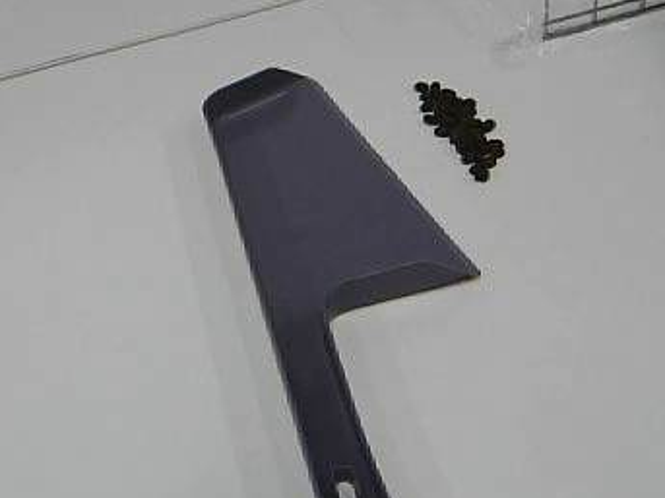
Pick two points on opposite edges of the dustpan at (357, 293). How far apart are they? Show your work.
Actual size ~ 11.5 cm
Opposite edges: (266, 321), (470, 261)
Apparent size = sqrt((470 - 266)**2 + (321 - 261)**2) = 213 px
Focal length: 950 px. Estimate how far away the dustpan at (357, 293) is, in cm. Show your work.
Depth = focal length * actual size / apparent size = 950 * 11.5 / 213 = 51.3 cm
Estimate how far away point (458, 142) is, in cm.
58.3
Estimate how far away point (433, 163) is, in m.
0.576
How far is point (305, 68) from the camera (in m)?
0.657
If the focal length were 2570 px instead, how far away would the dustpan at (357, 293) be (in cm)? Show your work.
Depth = focal length * actual size / apparent size = 2570 * 11.5 / 213 = 138.8 cm
